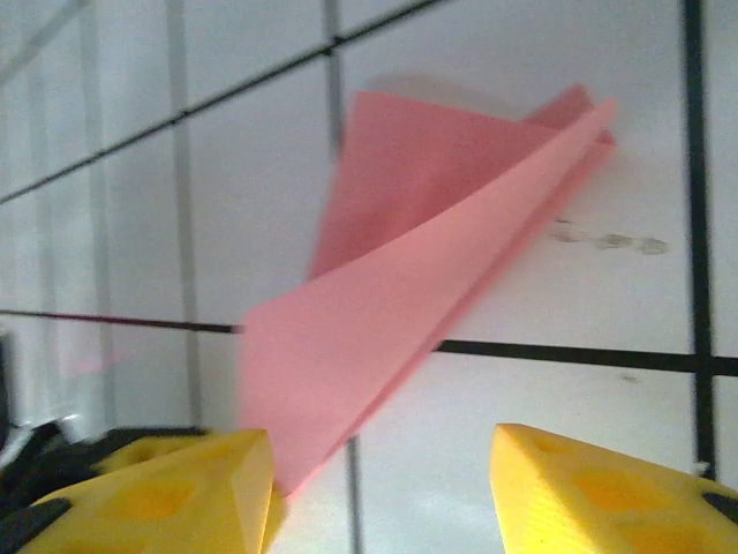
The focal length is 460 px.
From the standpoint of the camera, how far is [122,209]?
0.258 m

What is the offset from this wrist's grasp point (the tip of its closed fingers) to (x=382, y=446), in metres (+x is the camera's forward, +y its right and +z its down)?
(0.057, 0.002, 0.020)

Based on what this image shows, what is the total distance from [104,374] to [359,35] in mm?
256

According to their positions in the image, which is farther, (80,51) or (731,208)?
(80,51)

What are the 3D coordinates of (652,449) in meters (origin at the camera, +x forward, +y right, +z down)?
(0.102, 0.064, 0.038)

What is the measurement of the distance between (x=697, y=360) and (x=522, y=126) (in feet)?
0.221

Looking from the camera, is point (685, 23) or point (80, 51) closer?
point (685, 23)

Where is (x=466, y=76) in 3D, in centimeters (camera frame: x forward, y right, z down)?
(12.5, 2.7, -5.7)

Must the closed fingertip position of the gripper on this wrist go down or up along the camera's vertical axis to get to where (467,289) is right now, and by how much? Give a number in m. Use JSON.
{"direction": "up", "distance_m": 0.032}

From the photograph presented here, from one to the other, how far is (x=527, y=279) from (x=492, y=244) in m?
0.013

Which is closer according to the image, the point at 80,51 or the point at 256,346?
the point at 256,346

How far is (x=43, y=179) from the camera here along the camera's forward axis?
338 mm

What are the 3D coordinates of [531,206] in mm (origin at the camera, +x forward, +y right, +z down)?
(116, 41, -19)

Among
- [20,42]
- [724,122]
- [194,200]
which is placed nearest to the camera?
[724,122]

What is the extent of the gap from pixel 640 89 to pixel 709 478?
8.5cm

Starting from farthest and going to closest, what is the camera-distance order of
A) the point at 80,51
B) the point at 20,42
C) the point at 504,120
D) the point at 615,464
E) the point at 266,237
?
the point at 20,42
the point at 80,51
the point at 266,237
the point at 504,120
the point at 615,464

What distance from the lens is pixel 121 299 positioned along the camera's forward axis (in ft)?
0.868

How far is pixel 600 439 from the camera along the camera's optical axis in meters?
0.109

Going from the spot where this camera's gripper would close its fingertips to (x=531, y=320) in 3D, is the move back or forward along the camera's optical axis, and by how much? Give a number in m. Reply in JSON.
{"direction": "forward", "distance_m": 0.024}

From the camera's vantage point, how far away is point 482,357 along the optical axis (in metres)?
0.127

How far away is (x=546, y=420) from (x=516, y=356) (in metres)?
0.018

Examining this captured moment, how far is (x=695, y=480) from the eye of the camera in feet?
0.214

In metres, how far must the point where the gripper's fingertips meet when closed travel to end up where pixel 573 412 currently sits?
0.052

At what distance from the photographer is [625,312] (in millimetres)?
104

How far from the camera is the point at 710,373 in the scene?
0.310 ft

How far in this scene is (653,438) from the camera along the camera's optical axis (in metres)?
0.102

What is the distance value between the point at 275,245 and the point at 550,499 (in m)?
0.138
